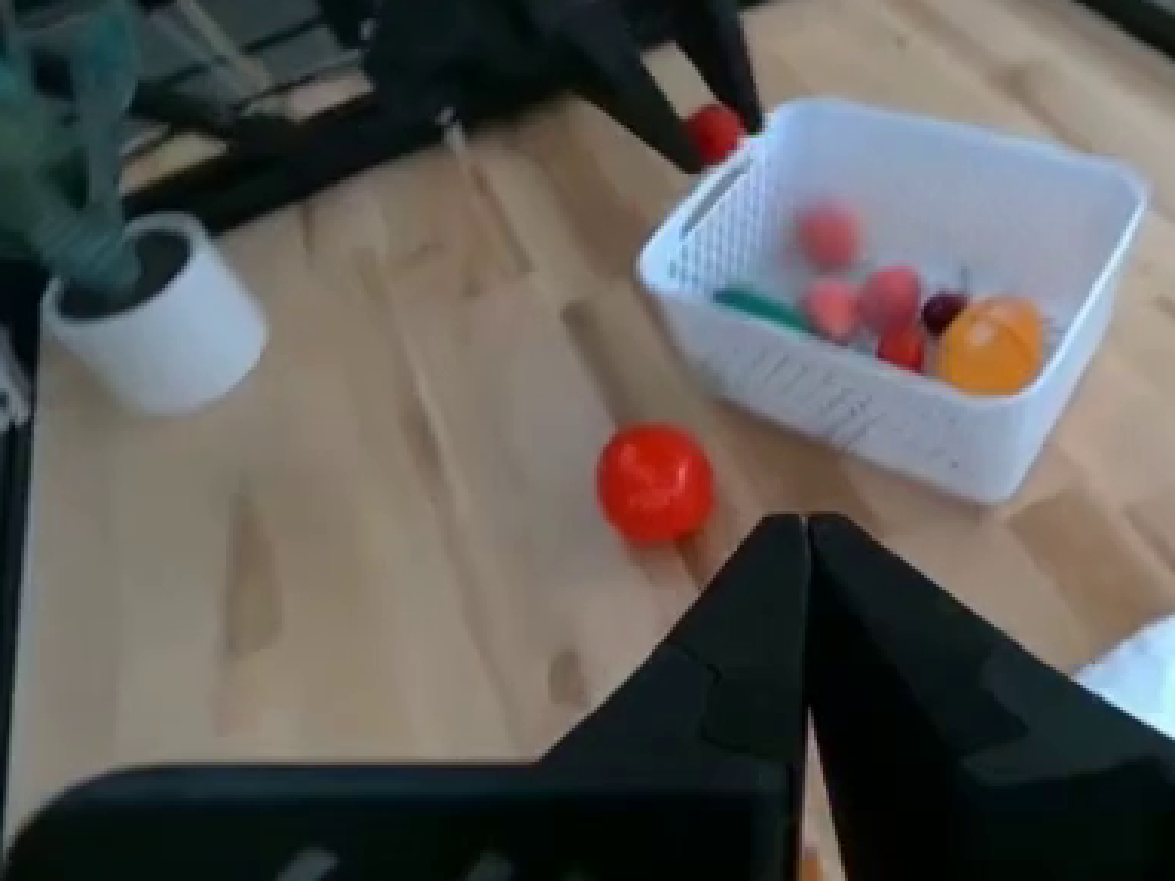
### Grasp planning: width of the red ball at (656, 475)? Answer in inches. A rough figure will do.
2 in

